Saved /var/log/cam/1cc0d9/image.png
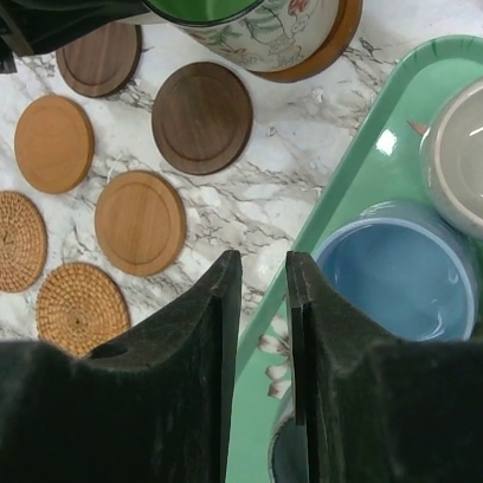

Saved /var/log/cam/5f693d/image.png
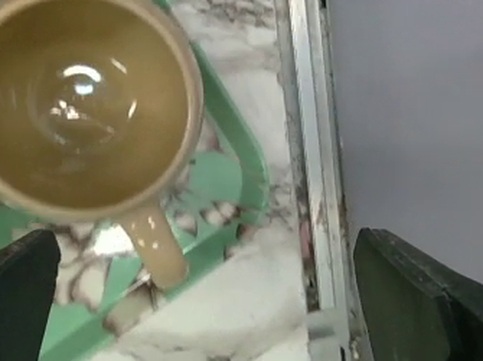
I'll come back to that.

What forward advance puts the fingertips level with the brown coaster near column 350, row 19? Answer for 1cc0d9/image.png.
8.5 inches
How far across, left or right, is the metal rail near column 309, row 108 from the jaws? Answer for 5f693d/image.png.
2.2 inches to the right
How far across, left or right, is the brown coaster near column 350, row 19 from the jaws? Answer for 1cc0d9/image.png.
2.2 inches to the right
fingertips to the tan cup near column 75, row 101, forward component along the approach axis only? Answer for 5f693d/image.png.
4.8 inches
